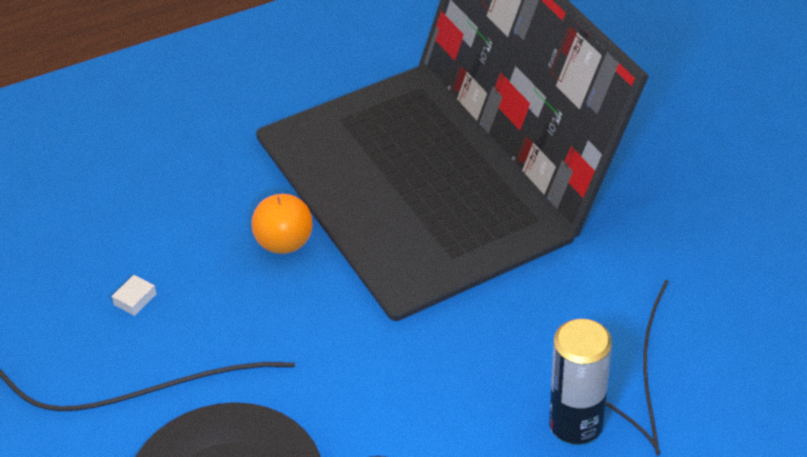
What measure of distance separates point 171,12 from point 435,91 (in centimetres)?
175.1

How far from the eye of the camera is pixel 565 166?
1.59 metres

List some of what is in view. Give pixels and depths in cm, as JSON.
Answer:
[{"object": "can", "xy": [580, 381], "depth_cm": 134.4}, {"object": "block", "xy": [134, 295], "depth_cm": 155.5}]

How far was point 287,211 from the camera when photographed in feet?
5.16

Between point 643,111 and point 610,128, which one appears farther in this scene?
point 643,111

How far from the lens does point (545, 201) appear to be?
5.349ft

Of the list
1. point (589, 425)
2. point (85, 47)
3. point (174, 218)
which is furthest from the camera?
point (85, 47)

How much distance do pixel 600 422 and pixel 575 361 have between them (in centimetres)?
10.8

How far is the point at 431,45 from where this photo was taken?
1.78 metres

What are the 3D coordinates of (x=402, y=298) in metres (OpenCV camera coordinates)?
(-0.002, 0.074, 1.543)

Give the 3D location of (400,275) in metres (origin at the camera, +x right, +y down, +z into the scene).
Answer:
(-0.004, 0.051, 1.566)

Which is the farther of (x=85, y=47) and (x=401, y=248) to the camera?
(x=85, y=47)

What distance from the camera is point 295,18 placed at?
1.90 metres

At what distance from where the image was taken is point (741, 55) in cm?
181.7

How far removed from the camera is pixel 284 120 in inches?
68.72

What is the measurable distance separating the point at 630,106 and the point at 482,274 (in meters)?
0.24

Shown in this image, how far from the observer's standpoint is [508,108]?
1667 mm

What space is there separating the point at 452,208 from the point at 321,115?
0.735ft
